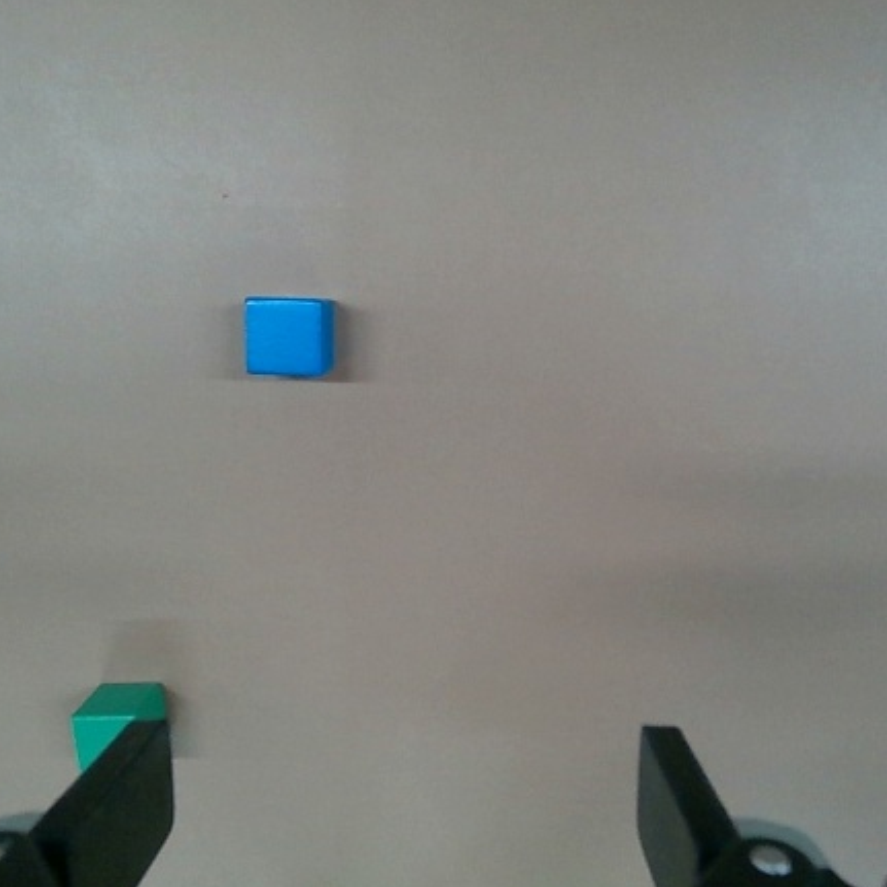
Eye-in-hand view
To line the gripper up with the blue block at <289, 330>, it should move 10cm left and 10cm up.
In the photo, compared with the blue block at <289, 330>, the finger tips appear lower.
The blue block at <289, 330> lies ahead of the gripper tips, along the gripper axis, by 36cm.
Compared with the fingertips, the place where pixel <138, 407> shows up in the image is higher.
